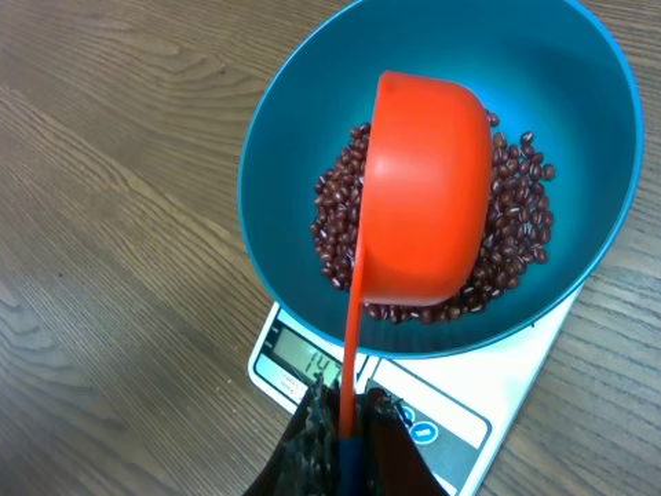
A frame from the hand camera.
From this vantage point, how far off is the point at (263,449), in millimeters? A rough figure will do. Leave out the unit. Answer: 290
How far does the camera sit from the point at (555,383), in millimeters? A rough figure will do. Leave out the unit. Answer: 224
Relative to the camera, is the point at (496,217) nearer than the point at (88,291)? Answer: Yes
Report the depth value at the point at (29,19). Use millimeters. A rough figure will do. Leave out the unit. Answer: 569
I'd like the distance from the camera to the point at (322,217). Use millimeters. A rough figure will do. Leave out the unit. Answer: 244
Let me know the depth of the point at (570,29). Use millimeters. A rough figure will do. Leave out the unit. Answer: 167
